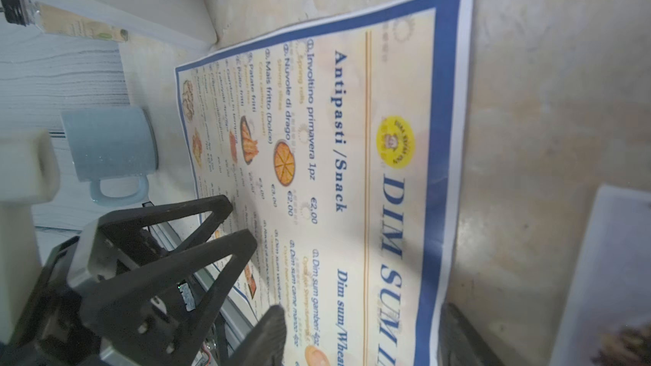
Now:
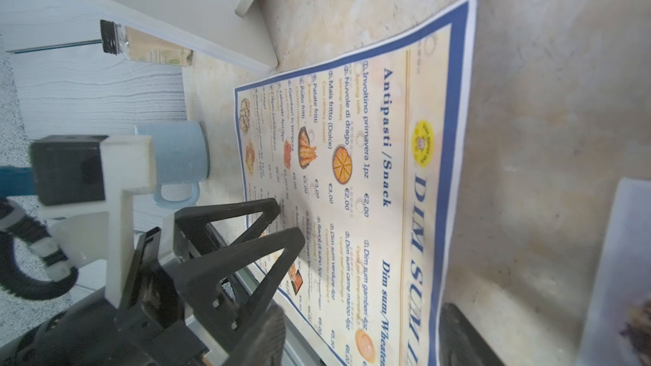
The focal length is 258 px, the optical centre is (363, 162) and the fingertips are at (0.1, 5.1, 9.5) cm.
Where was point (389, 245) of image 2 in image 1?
[345, 253]
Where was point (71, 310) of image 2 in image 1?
out of view
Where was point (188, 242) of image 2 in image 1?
[118, 251]
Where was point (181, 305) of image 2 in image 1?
[95, 335]
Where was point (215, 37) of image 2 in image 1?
[135, 8]
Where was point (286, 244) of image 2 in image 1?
[233, 250]
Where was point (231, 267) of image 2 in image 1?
[162, 284]
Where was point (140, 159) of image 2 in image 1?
[27, 162]
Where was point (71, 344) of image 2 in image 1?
out of view
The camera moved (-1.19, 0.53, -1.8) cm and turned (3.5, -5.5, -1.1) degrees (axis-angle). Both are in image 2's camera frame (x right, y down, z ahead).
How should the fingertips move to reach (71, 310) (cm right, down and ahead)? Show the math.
Same point in image 1: out of view, so can't triangulate
Depth by eye ≈ 14.5 cm
Right of the camera ≈ -16.5 cm
Down from the camera ≈ 7.7 cm
Offset = (right, down, depth) - fingertips = (-16.5, 7.7, 14.5) - (0.1, 5.1, 9.5) = (-16.6, 2.6, 5.0) cm
Would closing now pinch that exact spot? no
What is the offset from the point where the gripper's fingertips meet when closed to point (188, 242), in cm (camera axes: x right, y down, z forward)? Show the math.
Same point in image 1: (118, 251)
Lens distortion: small
Corrected for the turn = (118, 251) rotated by (-3.5, 5.5, 1.1) degrees = (155, 257)
Parallax in x = 155 - 188 = -33 px
Pixels from centre = 155 - 363 = -208 px
Depth = (focal length × move right - pixels from centre × move ahead) / parallax = (258 × (-1.19) - (-208) × (-1.8)) / (-33) = (-307.02 - 374.4) / (-33) = -681.42 / (-33) = 20.6 cm
Right of the camera ≈ -13.9 cm
Down from the camera ≈ 5.9 cm
Offset = (right, down, depth) - fingertips = (-13.9, 5.9, 20.6) - (0.1, 5.1, 9.5) = (-14.0, 0.8, 11.1) cm
Would closing now pinch that exact spot? no
